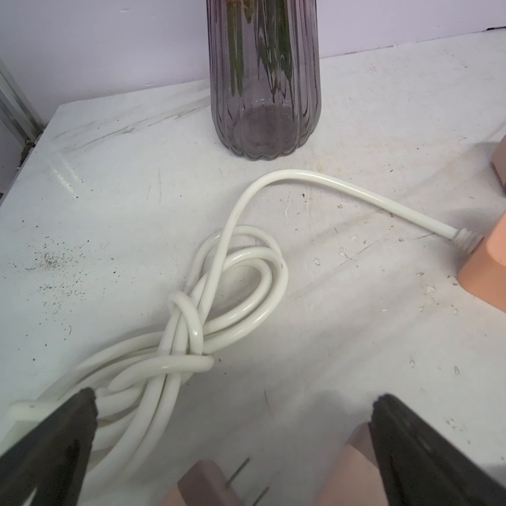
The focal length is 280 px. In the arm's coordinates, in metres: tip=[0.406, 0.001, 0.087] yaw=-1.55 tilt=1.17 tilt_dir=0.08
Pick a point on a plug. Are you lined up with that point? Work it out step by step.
Plug: at (207, 484)
Spot straight below the gripper: (257, 443)
Gap right in the picture ≈ -0.019 m
Gap up in the picture ≈ -0.017 m
Picture right, in the arm's axes = (cos(yaw), sin(yaw)) = (cos(-1.55), sin(-1.55)) = (0.021, -1.000)
Picture up, in the arm's axes = (-sin(yaw), cos(yaw)) = (1.000, 0.021)
Move = gap right × picture right + gap up × picture up = -0.019 × (0.021, -1.000) + (-0.017) × (1.000, 0.021) = (-0.017, 0.019) m
Goal = tip + move = (0.406, 0.001) + (-0.017, 0.019) = (0.389, 0.020) m
Distance to move = √((-0.017)² + 0.019²) = 0.025 m
Lined up (within 0.02 m)? 0.025 ≥ 0.02, so no
